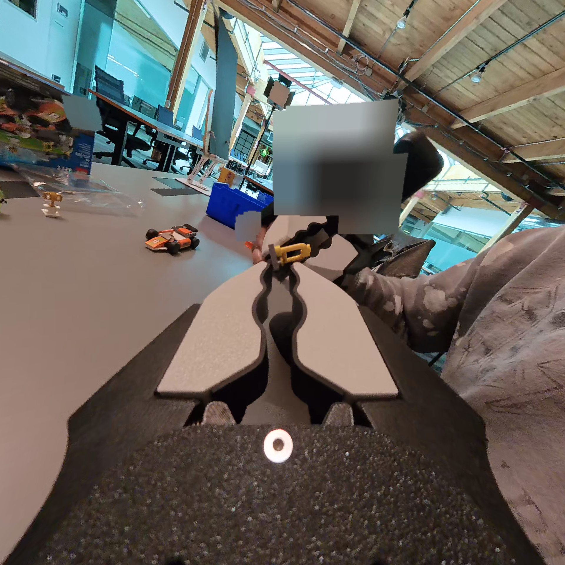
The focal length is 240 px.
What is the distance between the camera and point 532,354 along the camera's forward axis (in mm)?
199

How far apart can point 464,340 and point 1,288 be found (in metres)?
0.474

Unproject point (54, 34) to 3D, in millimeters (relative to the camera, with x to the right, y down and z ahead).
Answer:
(-3757, -4087, 3912)

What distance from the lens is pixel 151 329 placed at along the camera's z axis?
0.248m

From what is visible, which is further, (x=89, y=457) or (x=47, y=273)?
(x=47, y=273)

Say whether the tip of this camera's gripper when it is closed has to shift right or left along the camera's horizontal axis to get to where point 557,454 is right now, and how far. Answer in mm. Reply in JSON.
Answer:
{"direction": "right", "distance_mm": 189}

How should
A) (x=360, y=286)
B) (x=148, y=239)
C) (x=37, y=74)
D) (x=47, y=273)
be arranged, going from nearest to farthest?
(x=47, y=273) → (x=360, y=286) → (x=148, y=239) → (x=37, y=74)

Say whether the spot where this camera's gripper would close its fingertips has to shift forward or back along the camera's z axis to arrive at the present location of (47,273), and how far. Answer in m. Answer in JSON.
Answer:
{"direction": "forward", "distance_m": 0.102}

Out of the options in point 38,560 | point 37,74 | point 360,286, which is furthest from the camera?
point 37,74

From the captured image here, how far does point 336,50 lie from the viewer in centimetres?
415.9

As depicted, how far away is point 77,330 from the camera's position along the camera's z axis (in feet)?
0.683

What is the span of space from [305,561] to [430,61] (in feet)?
15.914

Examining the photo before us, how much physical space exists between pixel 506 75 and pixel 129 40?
20.846 ft

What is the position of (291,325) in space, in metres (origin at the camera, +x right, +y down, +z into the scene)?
(0.013, 0.065, 0.358)

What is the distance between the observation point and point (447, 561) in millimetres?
36

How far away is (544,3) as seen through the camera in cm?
227.0

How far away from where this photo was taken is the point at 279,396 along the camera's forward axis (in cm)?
25.4

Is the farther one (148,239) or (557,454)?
(148,239)

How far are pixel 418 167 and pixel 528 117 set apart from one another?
5.450 metres

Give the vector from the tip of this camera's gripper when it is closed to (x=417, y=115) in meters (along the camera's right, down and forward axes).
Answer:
(2.516, -3.097, 4.265)

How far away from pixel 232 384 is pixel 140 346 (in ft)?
0.665

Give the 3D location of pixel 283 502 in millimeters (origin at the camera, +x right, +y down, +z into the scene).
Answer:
(0, 39, 42)

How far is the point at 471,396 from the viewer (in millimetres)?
225

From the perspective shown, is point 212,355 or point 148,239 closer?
point 212,355

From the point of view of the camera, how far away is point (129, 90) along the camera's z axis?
4.839m

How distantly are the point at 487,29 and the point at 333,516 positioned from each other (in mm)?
4701

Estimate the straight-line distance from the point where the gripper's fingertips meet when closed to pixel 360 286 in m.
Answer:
0.230
